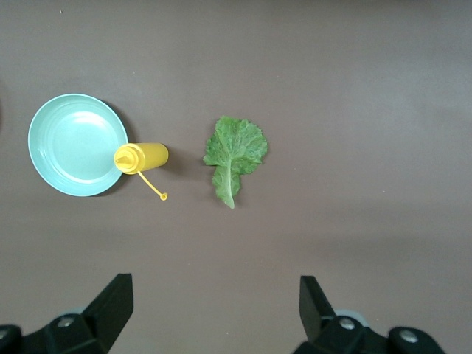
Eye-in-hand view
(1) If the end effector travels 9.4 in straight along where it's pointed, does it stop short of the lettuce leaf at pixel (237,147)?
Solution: Yes
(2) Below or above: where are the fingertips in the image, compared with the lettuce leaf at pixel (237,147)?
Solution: Below
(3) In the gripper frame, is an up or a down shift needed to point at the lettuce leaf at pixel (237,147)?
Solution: Up
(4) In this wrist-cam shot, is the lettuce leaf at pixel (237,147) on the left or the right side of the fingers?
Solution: right
